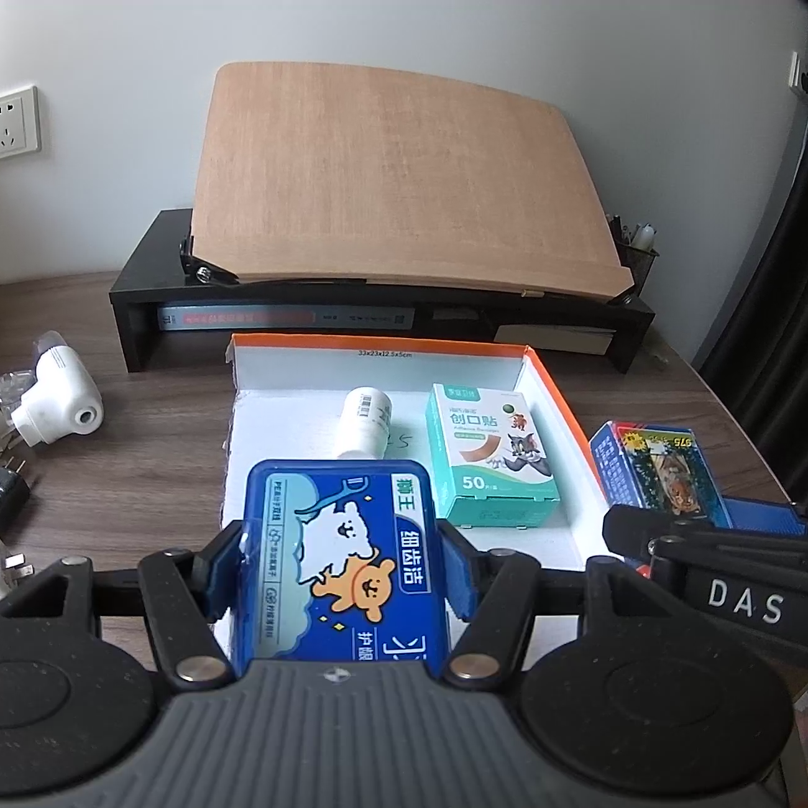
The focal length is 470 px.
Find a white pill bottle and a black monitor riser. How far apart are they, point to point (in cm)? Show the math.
White pill bottle: pixel (364, 421), depth ≈ 28.2 cm
Black monitor riser: pixel (383, 293), depth ≈ 33.0 cm
Offset in the image plane ≈ 9.6 cm
Depth offset = 33.0 - 28.2 = 4.8 cm
Distance = sqrt(offset in the image plane^2 + depth offset^2) = sqrt(9.6^2 + 4.8^2) = 10.7 cm
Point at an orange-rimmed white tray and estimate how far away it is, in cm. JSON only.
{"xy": [554, 389], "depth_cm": 30.1}
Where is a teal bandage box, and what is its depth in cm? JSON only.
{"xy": [491, 451], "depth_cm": 27.2}
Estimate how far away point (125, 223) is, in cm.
45.8
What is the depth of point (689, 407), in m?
0.39
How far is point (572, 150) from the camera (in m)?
0.39
